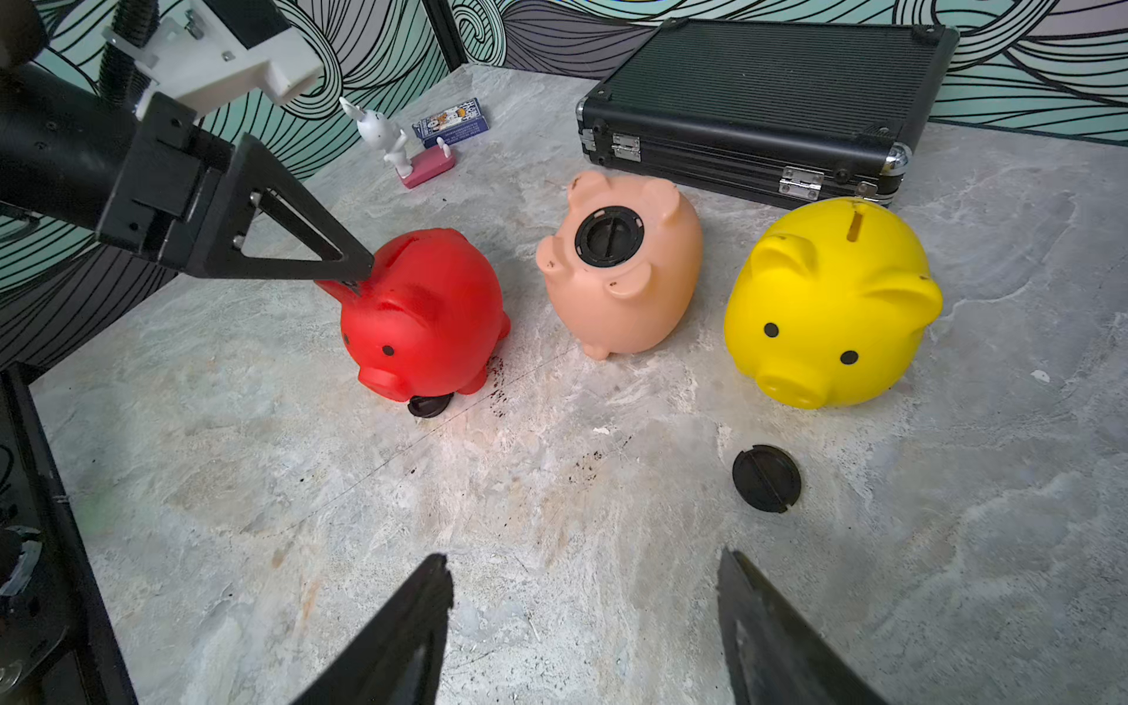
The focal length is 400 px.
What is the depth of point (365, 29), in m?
0.632
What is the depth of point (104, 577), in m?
0.294
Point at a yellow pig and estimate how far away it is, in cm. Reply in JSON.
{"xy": [829, 306], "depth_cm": 19.5}
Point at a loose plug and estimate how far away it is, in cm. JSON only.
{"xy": [765, 477], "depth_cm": 24.3}
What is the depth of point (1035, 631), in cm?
18.8
